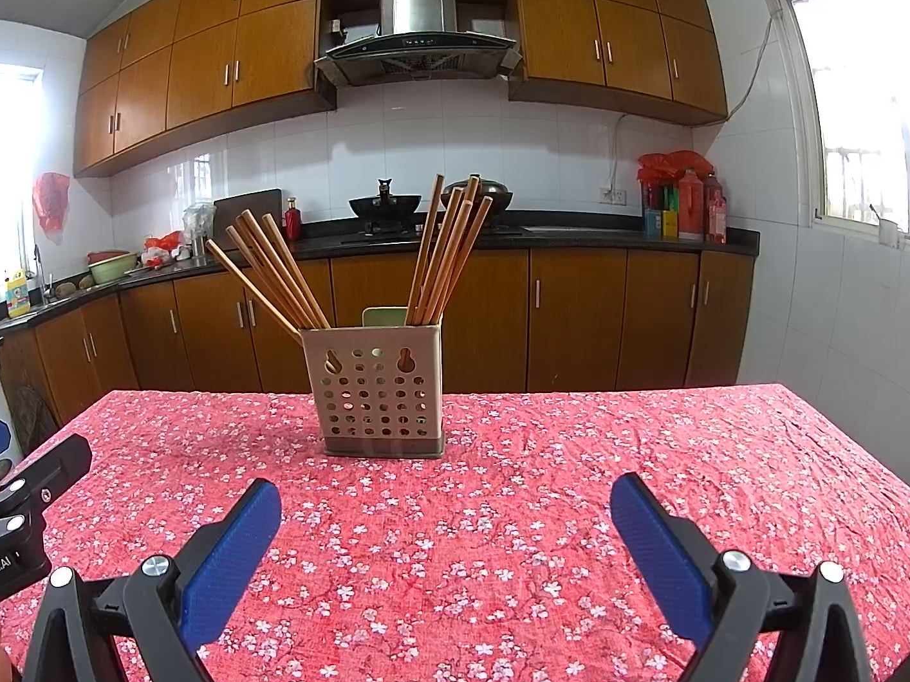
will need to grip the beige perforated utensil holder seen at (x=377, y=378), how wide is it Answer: 12.7 cm
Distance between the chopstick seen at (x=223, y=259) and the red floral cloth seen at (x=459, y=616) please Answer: 34.5 cm
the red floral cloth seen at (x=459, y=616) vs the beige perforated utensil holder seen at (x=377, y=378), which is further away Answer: the beige perforated utensil holder
